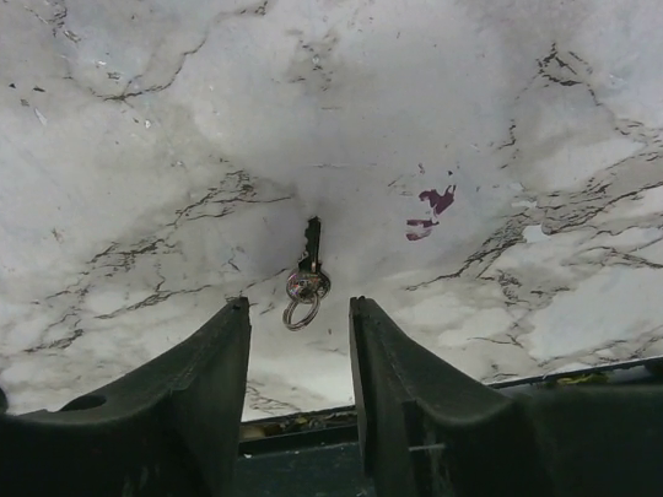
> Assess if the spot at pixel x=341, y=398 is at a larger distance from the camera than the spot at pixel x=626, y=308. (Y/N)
Y
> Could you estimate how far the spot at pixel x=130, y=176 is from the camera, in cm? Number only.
14
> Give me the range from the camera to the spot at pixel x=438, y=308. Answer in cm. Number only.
17
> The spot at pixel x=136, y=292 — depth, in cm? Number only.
17
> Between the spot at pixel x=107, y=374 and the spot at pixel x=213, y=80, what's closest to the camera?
spot at pixel x=213, y=80
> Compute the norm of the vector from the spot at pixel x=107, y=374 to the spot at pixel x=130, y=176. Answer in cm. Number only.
10
